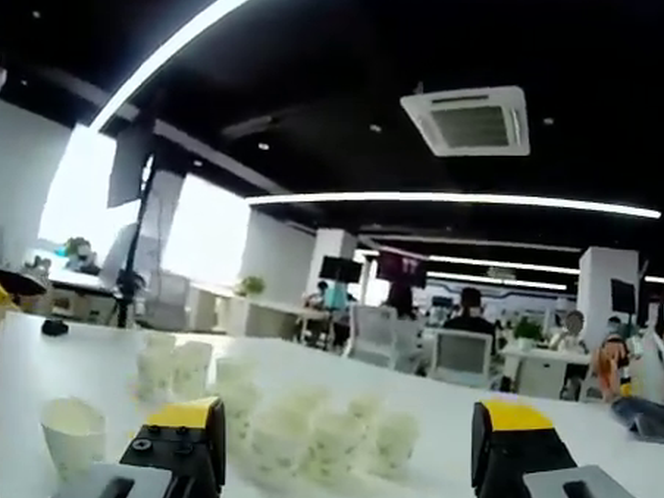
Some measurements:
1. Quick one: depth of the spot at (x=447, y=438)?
1.6ft
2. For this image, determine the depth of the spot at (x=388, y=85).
8.1ft
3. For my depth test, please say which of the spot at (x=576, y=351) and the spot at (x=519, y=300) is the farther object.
the spot at (x=519, y=300)
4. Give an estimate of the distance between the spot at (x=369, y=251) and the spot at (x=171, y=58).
17.4ft
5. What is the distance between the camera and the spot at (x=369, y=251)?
21.5ft
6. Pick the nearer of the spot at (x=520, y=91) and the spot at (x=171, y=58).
the spot at (x=520, y=91)
